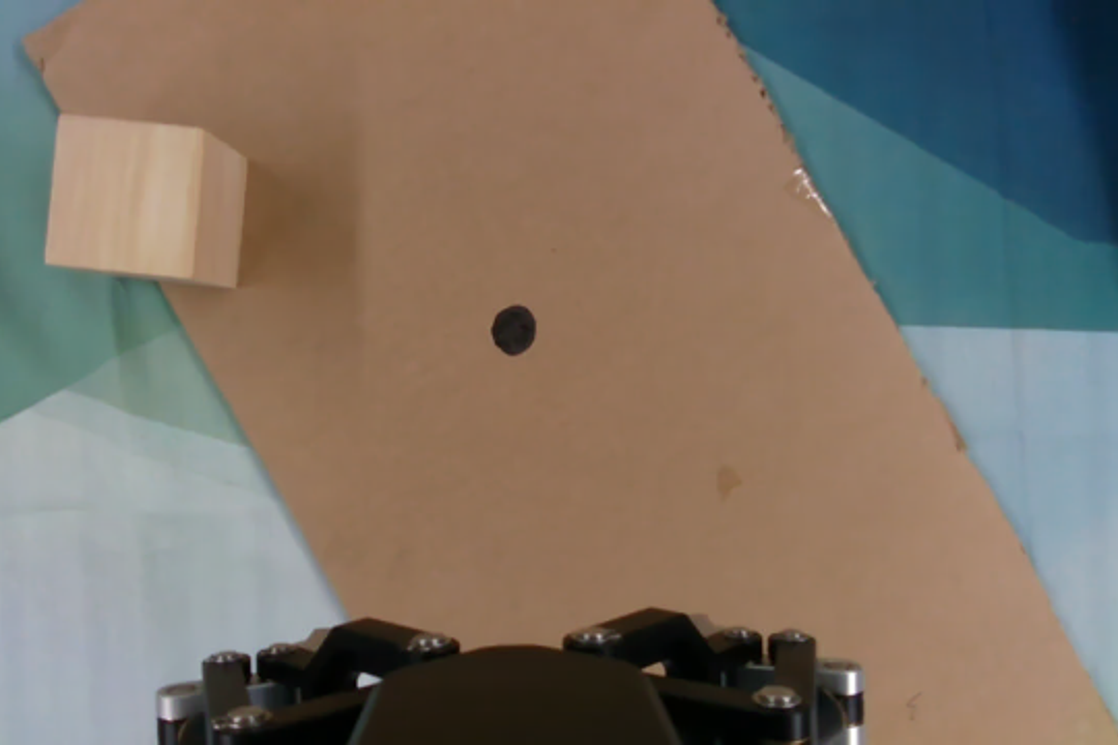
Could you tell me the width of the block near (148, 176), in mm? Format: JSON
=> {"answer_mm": 75}
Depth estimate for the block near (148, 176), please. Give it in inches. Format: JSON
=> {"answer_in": 14.5}
